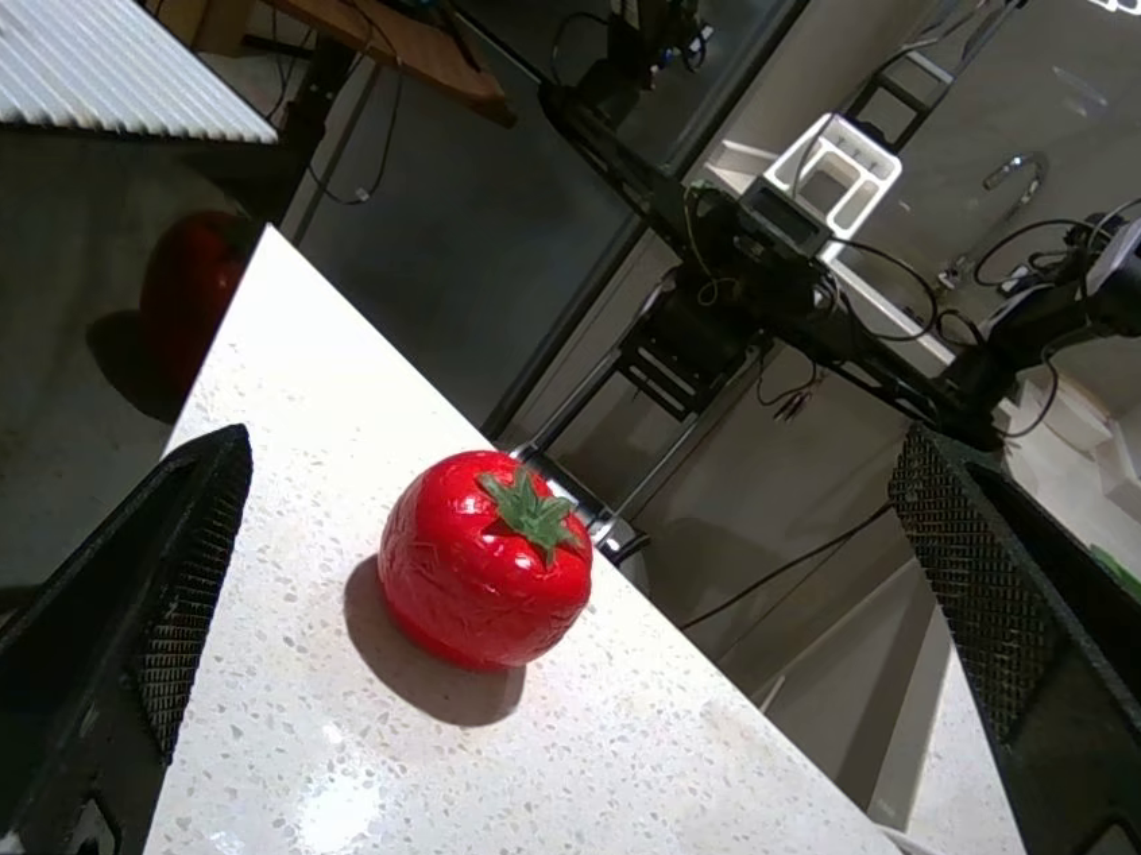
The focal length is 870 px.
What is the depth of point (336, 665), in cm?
29.4
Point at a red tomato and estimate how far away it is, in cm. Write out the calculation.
Position in the image: (484, 560)
Edges: (400, 496), (566, 631)
Span in the image = √((566 - 400)² + (631 - 496)²) = 214 px
Physical span ≈ 7.3 cm
Depth = focal length · physical span / span in the image = 870 · 7.3 / 214 = 29.7 cm
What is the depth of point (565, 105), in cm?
115.7
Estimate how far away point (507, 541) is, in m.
0.29
